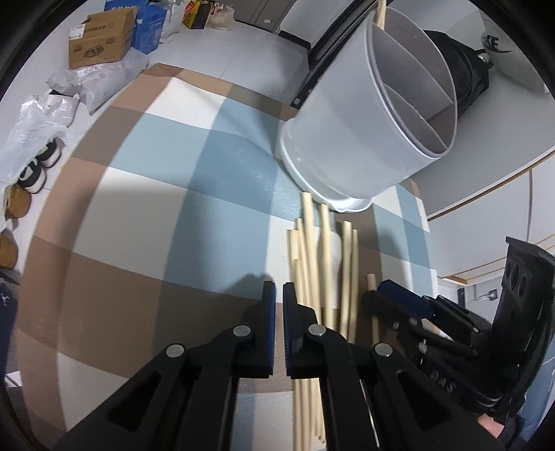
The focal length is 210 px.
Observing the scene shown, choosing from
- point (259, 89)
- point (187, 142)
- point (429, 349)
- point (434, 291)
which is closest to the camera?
point (429, 349)

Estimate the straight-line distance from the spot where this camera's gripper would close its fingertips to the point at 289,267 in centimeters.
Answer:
2.6

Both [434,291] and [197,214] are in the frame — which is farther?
[434,291]

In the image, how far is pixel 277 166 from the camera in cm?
17.8

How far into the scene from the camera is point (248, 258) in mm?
139

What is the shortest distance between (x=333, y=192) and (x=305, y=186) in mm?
24

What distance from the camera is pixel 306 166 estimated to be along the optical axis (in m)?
0.162

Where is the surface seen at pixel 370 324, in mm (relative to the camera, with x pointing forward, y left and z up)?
(165, -83, -78)

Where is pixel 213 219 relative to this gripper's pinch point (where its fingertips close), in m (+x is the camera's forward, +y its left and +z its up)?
(0.006, 0.041, 0.047)

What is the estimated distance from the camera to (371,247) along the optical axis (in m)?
0.201

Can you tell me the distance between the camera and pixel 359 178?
14.7 cm

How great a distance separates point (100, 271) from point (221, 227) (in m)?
0.085

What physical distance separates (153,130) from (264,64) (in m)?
1.342

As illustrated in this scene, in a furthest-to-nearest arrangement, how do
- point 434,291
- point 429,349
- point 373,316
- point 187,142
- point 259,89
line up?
point 259,89
point 434,291
point 373,316
point 187,142
point 429,349

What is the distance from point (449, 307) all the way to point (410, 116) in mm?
174

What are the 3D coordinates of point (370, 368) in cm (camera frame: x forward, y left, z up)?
(6.2, -3.4, -4.8)

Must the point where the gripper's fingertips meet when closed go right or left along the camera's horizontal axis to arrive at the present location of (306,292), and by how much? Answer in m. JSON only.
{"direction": "right", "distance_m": 0.021}

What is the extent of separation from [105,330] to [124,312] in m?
0.017

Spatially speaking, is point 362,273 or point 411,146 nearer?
point 411,146

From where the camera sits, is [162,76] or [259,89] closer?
[162,76]

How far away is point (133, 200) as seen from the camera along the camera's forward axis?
4.48 inches

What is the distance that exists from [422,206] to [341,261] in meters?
0.247

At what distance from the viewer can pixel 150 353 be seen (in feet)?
0.298

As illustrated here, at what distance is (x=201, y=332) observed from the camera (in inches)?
4.32

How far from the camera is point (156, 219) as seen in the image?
0.118m

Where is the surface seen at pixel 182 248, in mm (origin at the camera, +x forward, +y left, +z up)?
(121, 57, -7)

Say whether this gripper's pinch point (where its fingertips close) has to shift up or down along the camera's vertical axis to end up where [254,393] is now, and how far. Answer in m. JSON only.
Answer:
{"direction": "down", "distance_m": 0.064}
